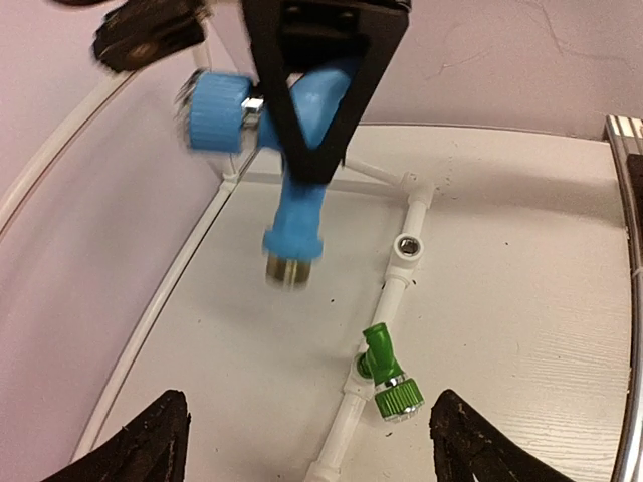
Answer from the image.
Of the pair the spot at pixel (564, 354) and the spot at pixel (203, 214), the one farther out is the spot at pixel (203, 214).
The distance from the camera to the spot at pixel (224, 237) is 61.9 centimetres.
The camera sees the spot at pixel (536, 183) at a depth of 43.6 centimetres.
